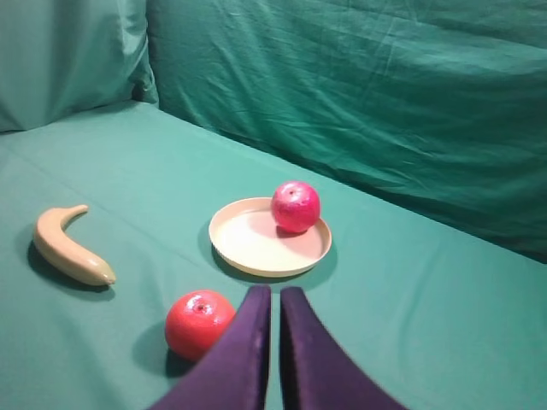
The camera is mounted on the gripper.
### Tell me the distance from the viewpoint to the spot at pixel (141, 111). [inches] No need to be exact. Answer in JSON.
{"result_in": 43}

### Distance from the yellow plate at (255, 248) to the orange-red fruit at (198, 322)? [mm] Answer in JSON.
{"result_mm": 230}

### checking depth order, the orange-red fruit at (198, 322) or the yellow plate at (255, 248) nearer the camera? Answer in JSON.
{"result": "orange-red fruit"}

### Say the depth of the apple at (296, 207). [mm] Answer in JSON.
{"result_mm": 643}

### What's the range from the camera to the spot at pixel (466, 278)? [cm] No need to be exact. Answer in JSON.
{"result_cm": 63}

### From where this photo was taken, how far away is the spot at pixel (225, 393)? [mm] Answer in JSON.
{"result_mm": 69}

